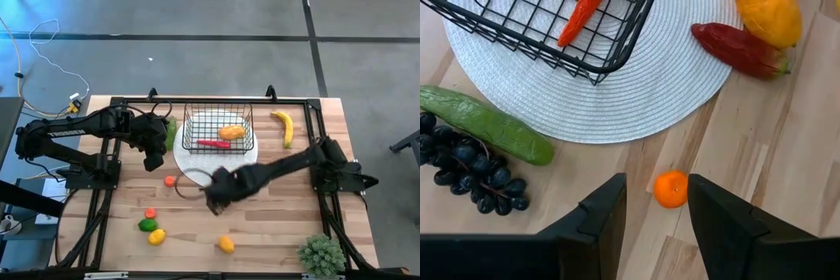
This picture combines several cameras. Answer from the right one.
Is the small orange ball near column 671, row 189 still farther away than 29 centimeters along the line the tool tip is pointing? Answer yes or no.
no
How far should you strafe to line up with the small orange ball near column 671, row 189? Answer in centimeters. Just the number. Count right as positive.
+2.5
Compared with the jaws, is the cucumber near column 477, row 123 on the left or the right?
left
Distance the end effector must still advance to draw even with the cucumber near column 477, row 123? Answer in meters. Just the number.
0.147
